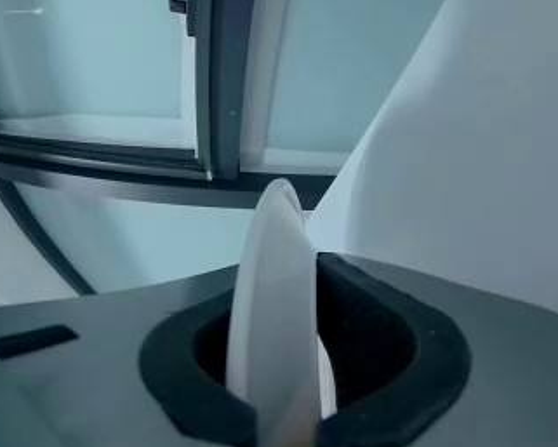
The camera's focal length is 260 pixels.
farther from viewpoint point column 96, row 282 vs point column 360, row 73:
Point column 96, row 282
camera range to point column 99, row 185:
25.7 in
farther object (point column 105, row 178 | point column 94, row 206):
Point column 94, row 206
